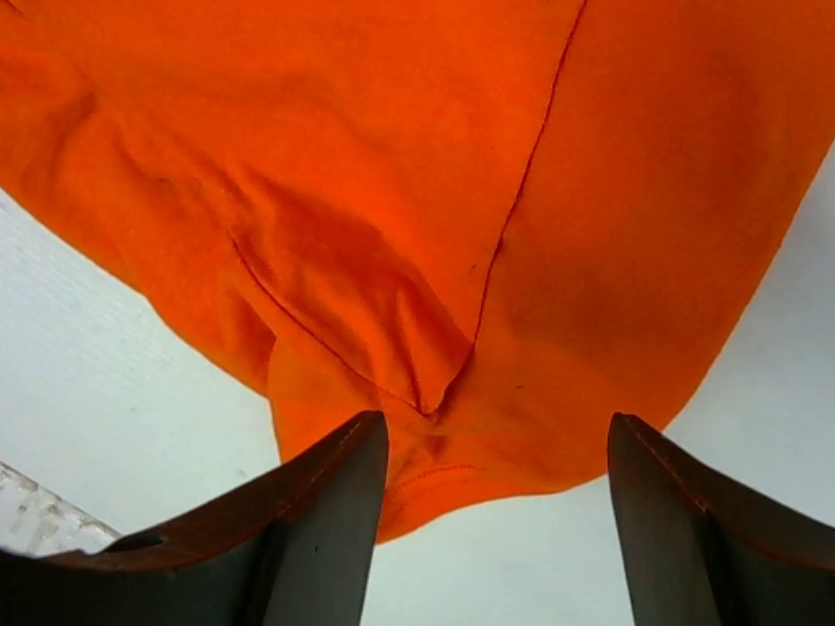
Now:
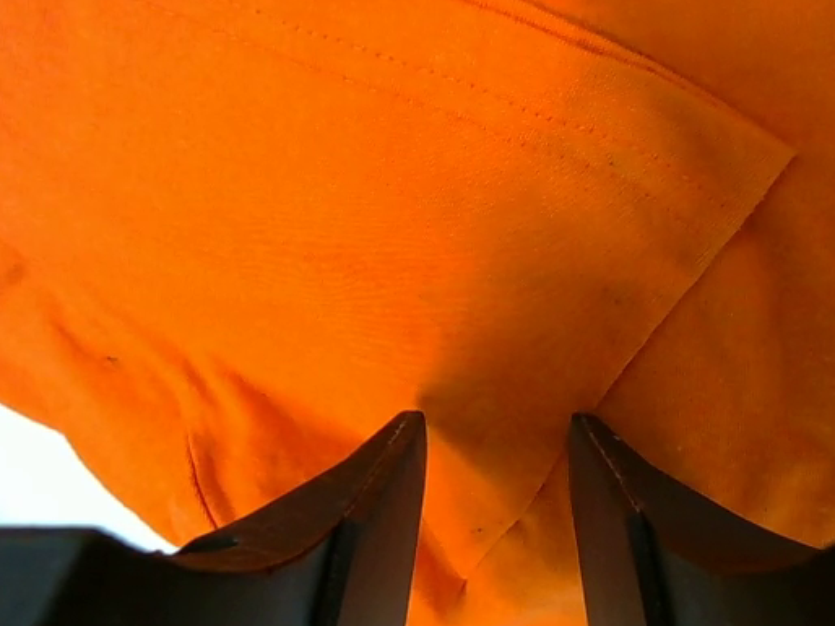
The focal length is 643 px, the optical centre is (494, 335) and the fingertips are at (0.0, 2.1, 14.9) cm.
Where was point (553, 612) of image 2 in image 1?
[551, 347]
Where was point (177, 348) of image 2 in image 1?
[217, 162]
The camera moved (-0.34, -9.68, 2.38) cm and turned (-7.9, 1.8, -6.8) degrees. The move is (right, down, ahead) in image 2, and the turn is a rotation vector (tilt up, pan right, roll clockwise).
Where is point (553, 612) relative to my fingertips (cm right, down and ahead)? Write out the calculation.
Match in image 1: (551, 347)
Lens distortion: small
Corrected for the turn = (551, 347) rotated by (7.9, -1.8, 6.8) degrees = (534, 264)
Parallax in y = 264 − 612 = -348 px
Pixels from centre = 264 − 335 = -71 px
Depth = (focal length × move down − pixels from centre × move ahead) / parallax = (643 × (-9.68) − (-71) × 2.38) / (-348) = (-6224.24 − (-168.98)) / (-348) = -6055.26 / (-348) = 17.4 cm
Right of the camera = (x − centre x) × depth / focal length = (553 − 494) × 17.4 / 643 = 1.6 cm
Down from the camera = (y − centre y) × depth / focal length = (612 − 335) × 17.4 / 643 = 7.5 cm
Offset = (right, down, depth) − fingertips = (1.6, 7.5, 17.4) − (0.0, 2.1, 14.9) = (1.6, 5.4, 2.5) cm
Between the fingers? no
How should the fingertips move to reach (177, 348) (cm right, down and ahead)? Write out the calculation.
Match in image 1: (217, 162)
Lens distortion: small
Corrected for the turn = (217, 162) rotated by (7.9, -1.8, 6.8) degrees = (207, 24)
Parallax in y = 24 − 348 = -324 px
Pixels from centre = 24 − 335 = -311 px
Depth = (focal length × move down − pixels from centre × move ahead) / parallax = (643 × (-9.68) − (-311) × 2.38) / (-324) = (-6224.24 − (-740.18)) / (-324) = -5484.06 / (-324) = 16.9 cm
Right of the camera = (x − centre x) × depth / focal length = (177 − 494) × 16.9 / 643 = -8.3 cm
Down from the camera = (y − centre y) × depth / focal length = (348 − 335) × 16.9 / 643 = 0.3 cm
Offset = (right, down, depth) − fingertips = (-8.3, 0.3, 16.9) − (0.0, 2.1, 14.9) = (-8.3, -1.8, 2.0) cm
Between the fingers? no
